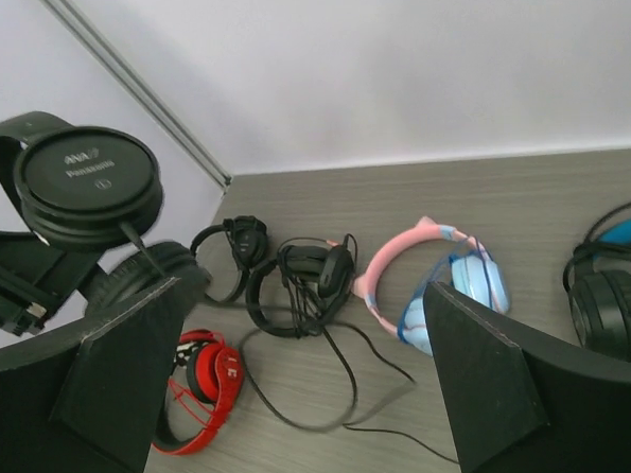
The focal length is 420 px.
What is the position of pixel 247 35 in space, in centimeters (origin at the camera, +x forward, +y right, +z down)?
(64.8, -10.6, -31.4)

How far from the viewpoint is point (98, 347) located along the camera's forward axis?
3.50 inches

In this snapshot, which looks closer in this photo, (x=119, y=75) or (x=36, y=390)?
(x=36, y=390)

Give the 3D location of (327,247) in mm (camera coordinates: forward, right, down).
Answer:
(731, 20, 20)

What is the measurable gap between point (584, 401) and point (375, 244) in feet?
2.070

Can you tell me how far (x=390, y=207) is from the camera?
0.722 metres

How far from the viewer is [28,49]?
656 millimetres

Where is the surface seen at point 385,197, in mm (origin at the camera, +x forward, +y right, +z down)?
(739, 124, -68)

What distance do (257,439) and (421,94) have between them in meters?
0.571

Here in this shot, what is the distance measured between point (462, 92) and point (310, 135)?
0.292 m

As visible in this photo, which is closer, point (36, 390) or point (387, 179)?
point (36, 390)

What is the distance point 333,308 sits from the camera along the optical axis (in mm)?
622

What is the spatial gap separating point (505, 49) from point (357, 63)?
0.667 feet

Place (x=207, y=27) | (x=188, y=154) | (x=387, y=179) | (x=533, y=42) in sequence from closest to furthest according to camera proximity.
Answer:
(x=533, y=42) → (x=207, y=27) → (x=387, y=179) → (x=188, y=154)

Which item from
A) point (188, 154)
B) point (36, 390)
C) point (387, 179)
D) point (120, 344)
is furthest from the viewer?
point (188, 154)

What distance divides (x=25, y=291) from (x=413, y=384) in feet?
1.473

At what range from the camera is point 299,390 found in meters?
0.608

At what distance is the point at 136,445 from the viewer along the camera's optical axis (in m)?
0.109

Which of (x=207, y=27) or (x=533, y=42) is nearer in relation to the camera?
(x=533, y=42)

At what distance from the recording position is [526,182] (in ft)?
2.070

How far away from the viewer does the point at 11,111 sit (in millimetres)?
639

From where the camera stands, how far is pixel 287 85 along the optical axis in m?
0.708

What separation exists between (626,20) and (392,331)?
45.1 cm
